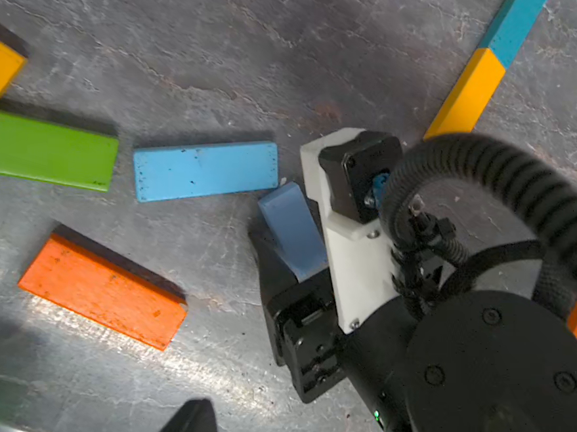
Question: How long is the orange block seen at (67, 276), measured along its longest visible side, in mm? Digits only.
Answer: 89

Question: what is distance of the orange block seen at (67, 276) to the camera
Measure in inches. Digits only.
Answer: 9.8

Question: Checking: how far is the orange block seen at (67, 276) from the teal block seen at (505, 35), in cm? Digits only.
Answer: 36.0

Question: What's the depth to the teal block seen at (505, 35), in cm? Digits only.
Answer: 37.5

